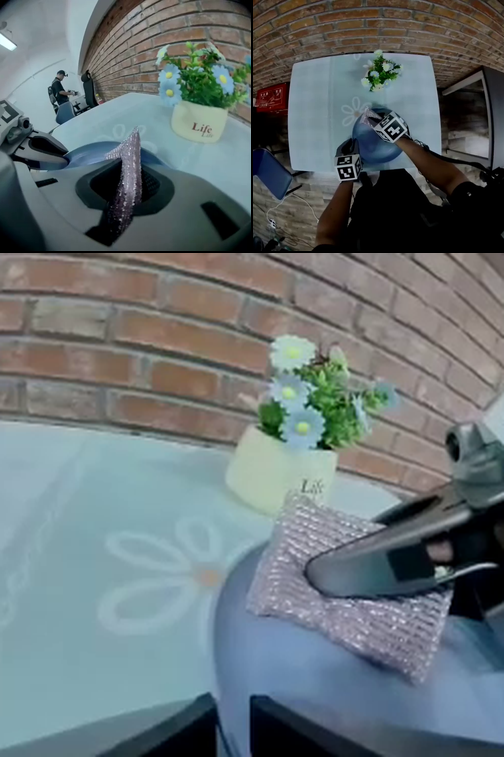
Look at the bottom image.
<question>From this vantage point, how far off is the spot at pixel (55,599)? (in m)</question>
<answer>0.142 meters</answer>
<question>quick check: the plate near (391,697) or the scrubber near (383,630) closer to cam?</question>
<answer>the plate</answer>
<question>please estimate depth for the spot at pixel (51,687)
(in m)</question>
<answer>0.100 meters</answer>
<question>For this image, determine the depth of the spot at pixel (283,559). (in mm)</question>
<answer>193 millimeters</answer>
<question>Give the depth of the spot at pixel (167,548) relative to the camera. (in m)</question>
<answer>0.216 meters</answer>
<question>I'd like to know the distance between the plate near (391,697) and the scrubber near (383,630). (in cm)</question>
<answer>3.9 centimeters</answer>
